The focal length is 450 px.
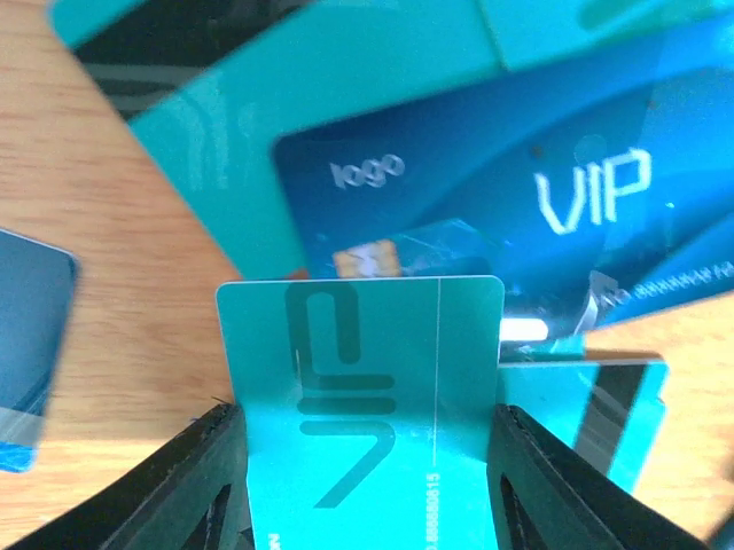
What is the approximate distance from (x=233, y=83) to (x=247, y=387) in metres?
0.057

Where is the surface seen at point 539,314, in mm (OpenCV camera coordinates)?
(36, 9, 91)

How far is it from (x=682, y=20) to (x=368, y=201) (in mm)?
59

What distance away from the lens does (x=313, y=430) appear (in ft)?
0.309

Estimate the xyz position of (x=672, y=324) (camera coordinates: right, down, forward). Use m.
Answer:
(0.068, 0.012, 0.098)

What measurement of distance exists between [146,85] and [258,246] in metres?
0.031

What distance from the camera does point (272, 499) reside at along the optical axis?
0.100 meters

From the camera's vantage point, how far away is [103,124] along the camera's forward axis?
71mm

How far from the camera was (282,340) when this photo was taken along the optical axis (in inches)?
3.42

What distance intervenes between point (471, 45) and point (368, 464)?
3.30 inches

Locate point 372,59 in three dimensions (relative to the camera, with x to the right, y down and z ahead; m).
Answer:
(0.001, -0.034, 0.070)

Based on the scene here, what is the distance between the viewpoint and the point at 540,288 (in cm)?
8.9

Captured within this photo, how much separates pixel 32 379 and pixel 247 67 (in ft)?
0.238

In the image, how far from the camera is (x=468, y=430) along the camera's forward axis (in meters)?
0.095

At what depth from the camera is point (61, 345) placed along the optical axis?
0.085 meters

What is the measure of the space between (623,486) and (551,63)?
0.343ft

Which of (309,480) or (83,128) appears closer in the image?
(83,128)

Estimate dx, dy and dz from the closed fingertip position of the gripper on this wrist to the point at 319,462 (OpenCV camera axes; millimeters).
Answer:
(-10, 8, 2)

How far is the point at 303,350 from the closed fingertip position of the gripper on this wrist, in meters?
0.024

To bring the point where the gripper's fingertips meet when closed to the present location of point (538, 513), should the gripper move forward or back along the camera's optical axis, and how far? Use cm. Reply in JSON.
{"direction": "back", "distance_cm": 2.4}

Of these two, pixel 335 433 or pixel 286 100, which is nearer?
pixel 286 100

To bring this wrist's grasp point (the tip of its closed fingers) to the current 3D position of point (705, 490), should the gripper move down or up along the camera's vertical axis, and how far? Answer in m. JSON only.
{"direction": "down", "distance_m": 0.025}

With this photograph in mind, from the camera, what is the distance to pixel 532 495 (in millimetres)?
73

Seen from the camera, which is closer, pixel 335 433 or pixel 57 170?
pixel 57 170

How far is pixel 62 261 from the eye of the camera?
0.258 ft
